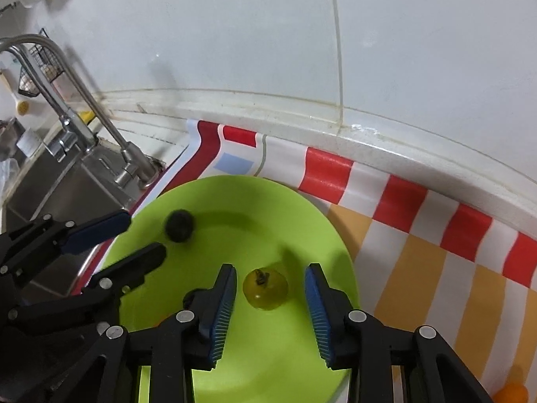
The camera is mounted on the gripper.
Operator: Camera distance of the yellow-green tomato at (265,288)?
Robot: ~14.7 centimetres
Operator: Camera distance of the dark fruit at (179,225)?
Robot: ~17.9 centimetres
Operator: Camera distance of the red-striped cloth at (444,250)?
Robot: ~15.4 centimetres
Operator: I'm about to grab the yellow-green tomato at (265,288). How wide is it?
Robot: ~3.0 centimetres
